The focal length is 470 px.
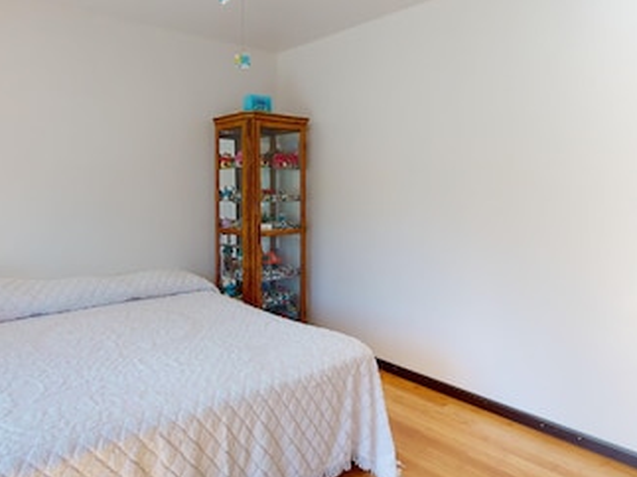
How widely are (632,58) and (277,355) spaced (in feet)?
6.82

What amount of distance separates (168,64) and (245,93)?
0.72 m

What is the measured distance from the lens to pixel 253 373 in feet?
6.10

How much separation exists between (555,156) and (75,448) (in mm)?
2503

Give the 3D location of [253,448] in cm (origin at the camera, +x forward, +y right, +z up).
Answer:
(174, -25, -75)

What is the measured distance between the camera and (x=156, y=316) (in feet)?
8.38

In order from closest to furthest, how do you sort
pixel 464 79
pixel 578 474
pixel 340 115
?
pixel 578 474, pixel 464 79, pixel 340 115

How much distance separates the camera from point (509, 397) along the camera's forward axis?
113 inches

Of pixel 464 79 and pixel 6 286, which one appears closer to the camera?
pixel 6 286

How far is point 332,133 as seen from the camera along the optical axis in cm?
364

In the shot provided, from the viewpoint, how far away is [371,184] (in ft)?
11.2

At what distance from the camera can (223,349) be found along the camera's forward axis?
209 cm

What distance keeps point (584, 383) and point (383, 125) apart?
6.08 feet

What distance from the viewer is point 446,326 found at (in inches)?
122

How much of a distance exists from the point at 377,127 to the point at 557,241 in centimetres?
133

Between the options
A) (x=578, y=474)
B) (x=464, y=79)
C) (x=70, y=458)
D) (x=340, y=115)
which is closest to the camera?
(x=70, y=458)

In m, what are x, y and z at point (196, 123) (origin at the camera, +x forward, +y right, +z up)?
(3.49, -0.96, 0.89)

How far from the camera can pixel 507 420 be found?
2.86 meters

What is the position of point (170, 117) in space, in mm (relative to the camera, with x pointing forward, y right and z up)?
(3334, -1114, 901)

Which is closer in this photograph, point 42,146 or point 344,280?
point 42,146

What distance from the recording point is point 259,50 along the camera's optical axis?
3831 mm

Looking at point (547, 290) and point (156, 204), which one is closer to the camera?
point (547, 290)

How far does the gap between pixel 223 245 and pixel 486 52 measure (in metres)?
2.19
